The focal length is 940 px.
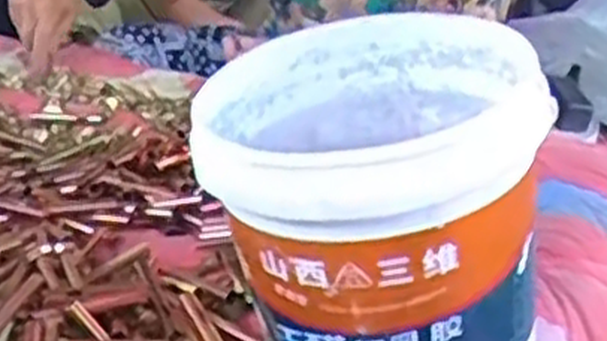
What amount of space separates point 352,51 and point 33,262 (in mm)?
268

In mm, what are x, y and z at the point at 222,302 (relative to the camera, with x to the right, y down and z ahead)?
(-60, 98, 697)

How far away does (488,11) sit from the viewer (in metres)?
1.30

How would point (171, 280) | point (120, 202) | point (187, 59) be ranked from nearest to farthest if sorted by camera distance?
point (171, 280) < point (120, 202) < point (187, 59)

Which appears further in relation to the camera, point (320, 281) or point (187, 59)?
point (187, 59)

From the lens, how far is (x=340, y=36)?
0.68 metres

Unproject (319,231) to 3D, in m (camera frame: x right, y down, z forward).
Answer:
(0.009, 0.033, 0.511)

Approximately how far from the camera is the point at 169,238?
81.5 cm

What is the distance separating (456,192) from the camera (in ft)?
1.65

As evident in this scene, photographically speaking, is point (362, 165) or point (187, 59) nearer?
point (362, 165)

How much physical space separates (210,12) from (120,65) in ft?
3.87

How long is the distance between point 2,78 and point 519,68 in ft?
2.74

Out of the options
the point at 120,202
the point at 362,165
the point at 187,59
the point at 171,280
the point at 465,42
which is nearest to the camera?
the point at 362,165

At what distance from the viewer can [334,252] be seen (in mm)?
516

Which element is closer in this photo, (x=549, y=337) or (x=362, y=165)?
(x=362, y=165)

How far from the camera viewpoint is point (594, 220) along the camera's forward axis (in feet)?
2.73

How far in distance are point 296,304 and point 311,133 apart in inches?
6.89

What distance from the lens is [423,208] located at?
1.634 ft

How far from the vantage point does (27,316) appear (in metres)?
0.61

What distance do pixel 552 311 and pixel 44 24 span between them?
819 mm

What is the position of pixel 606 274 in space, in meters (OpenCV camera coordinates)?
(0.256, 0.088, 0.783)

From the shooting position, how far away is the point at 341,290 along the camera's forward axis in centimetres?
52.7

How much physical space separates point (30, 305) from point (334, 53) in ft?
0.89
